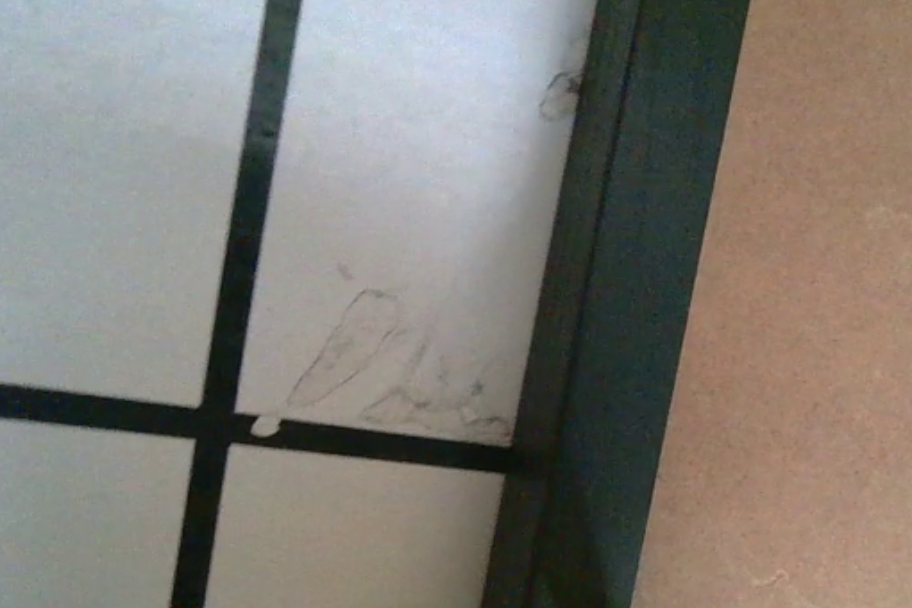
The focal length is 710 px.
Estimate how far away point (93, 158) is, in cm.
7.6
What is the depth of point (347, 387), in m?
0.09
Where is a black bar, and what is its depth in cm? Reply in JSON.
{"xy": [671, 18], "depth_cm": 8.7}
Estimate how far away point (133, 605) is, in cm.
8.2
